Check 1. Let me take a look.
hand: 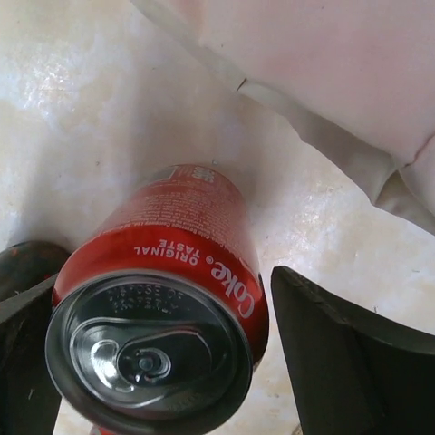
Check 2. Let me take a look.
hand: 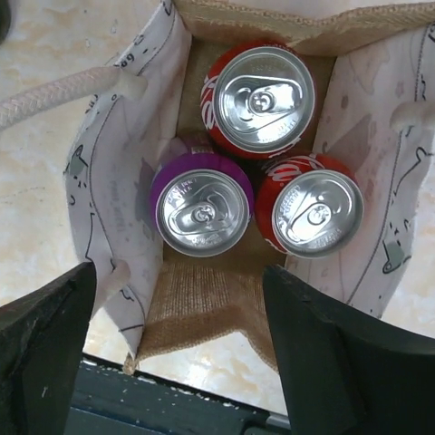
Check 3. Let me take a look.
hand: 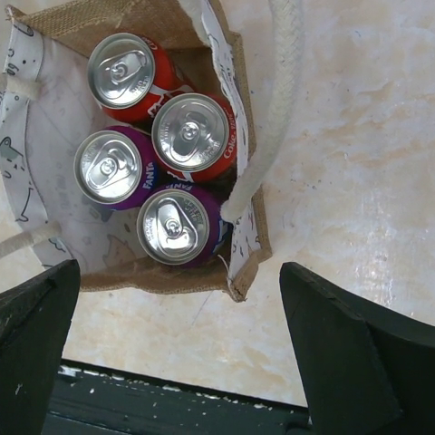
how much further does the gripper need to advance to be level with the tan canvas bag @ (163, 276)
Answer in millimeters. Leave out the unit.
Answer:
44
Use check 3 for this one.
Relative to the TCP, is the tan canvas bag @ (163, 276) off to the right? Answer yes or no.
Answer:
no
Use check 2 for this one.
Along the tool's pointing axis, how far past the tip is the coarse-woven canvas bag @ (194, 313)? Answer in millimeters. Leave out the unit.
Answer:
18
